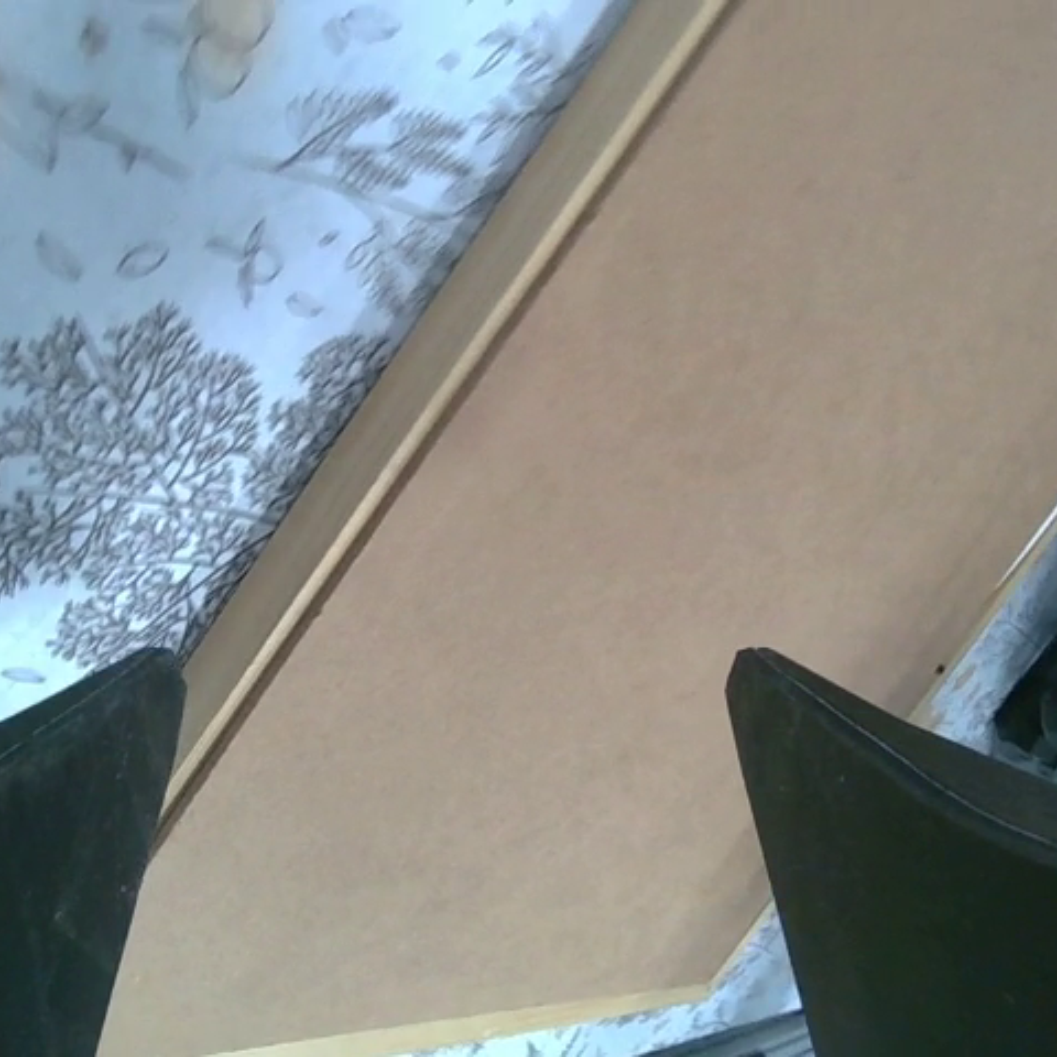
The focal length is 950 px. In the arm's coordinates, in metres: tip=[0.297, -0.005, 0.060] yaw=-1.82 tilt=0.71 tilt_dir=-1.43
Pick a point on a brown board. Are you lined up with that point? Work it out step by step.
Brown board: at (848, 331)
Where the gripper would land if lowered straight down: (325, 538)
Error right in the picture ≈ 0.159 m
Error up in the picture ≈ 0.001 m
Picture right, in the arm's axes = (cos(yaw), sin(yaw)) = (cos(-1.82), sin(-1.82)) = (-0.247, -0.969)
Picture up, in the arm's axes = (-sin(yaw), cos(yaw)) = (0.969, -0.247)
Move = error right × picture right + error up × picture up = 0.159 × (-0.247, -0.969) + 0.001 × (0.969, -0.247) = (-0.038, -0.154) m
Target = tip + move = (0.297, -0.005) + (-0.038, -0.154) = (0.259, -0.159) m
Distance to move = √((-0.038)² + (-0.154)²) = 0.159 m
Lined up (within 0.02 m)? 0.159 ≥ 0.02, so no
